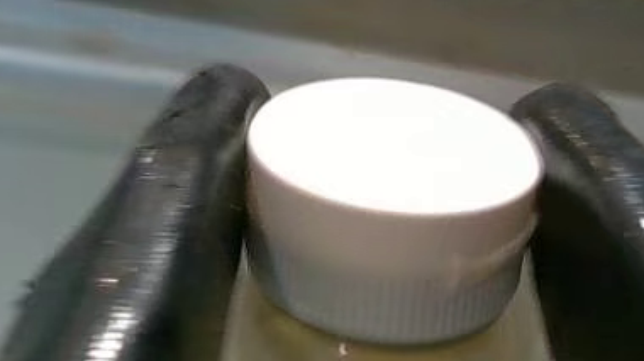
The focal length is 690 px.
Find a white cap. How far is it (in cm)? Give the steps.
Location: (390, 183)
Edges: (249, 211), (531, 211)
Span in the image = 531 - 249 = 282 px
Actual span ≈ 3.1 cm
Distance from the camera = focal length × actual span / span in the image = 690 × 3.1 / 282 = 7.6 cm
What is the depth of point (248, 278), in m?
0.079
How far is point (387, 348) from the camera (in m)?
0.073
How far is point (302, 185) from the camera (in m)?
0.072
